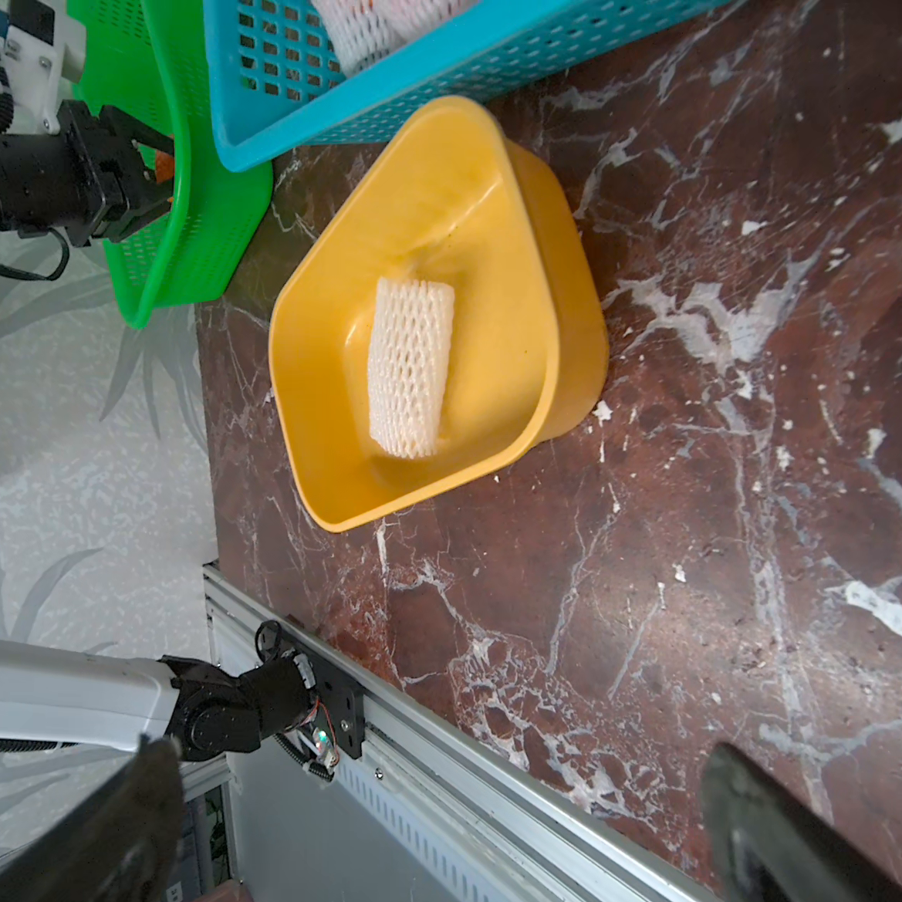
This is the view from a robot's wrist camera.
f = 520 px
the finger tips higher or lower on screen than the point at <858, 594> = lower
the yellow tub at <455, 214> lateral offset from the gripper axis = 0.9 centimeters to the right
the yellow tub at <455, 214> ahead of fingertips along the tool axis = 27.9 centimeters
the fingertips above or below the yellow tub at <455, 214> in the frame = below
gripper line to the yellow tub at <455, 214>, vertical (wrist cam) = 7.4 centimeters up
